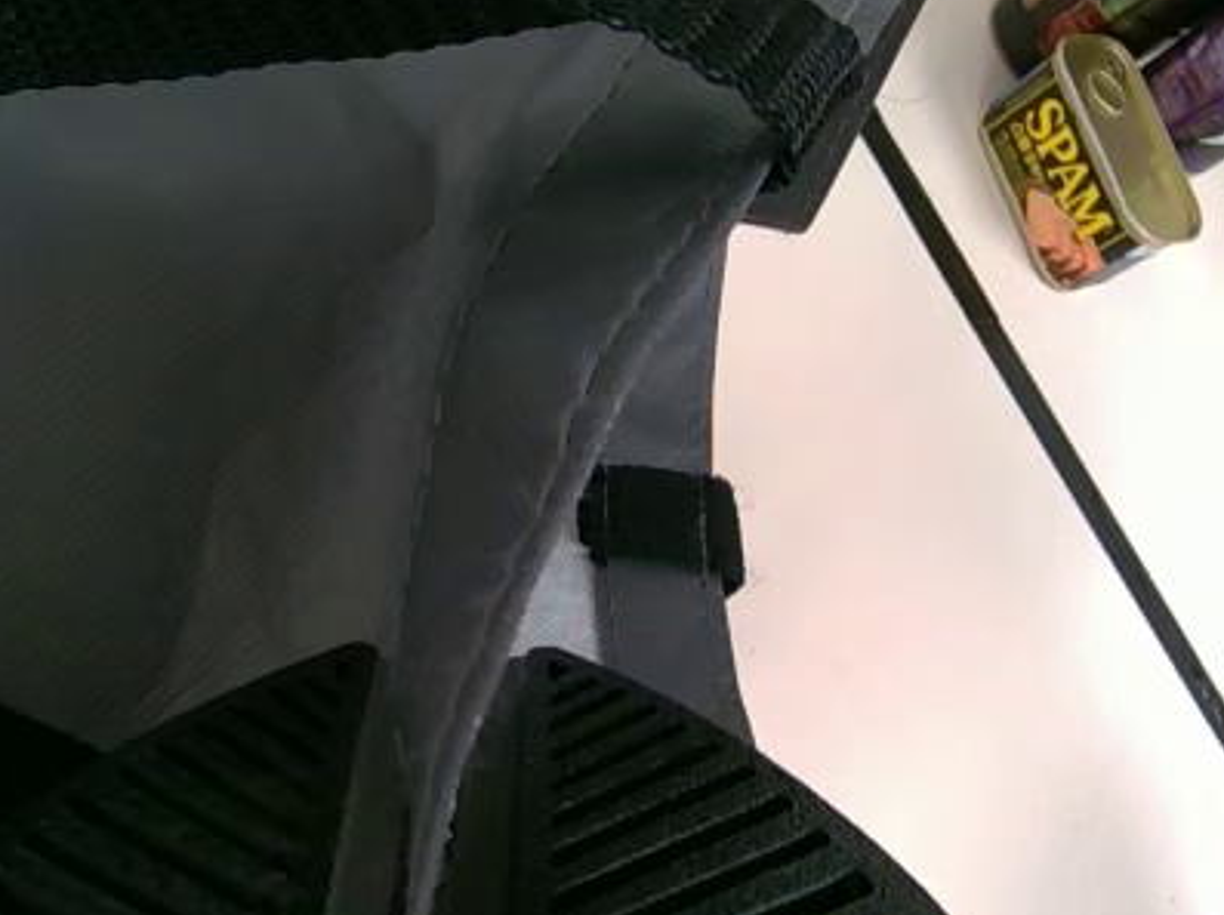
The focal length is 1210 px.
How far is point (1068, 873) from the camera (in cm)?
41.8
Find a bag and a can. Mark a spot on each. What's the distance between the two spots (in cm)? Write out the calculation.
Bag: at (44, 392), depth ≈ 20.4 cm
Can: at (1077, 143), depth ≈ 46.3 cm
Offset across the image ≈ 32.4 cm
Depth offset = 46.3 - 20.4 = 25.9 cm
Total distance = √(offset across the image² + depth offset²) = √(32.4² + 25.9²) = 41.5 cm
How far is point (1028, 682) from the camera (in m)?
0.429
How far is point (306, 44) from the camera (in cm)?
16.7
